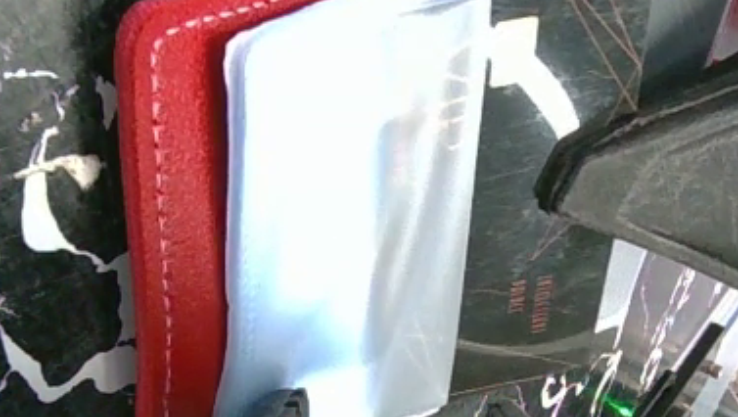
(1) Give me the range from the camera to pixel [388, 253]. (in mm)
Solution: Approx. 151mm
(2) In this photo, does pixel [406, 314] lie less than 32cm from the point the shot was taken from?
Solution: Yes
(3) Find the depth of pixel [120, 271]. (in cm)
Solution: Approx. 11.0cm
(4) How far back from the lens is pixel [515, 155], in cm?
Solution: Approx. 15.9cm
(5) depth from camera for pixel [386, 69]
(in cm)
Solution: Approx. 13.0cm
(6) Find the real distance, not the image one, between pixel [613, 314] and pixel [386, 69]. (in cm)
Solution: Approx. 10.1cm
